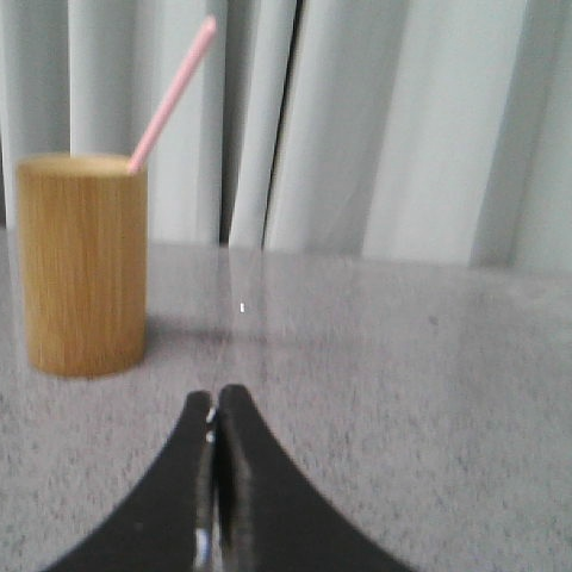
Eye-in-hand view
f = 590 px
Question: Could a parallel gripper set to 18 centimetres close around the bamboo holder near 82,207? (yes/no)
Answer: Yes

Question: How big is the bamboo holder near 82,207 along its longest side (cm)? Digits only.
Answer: 14.8

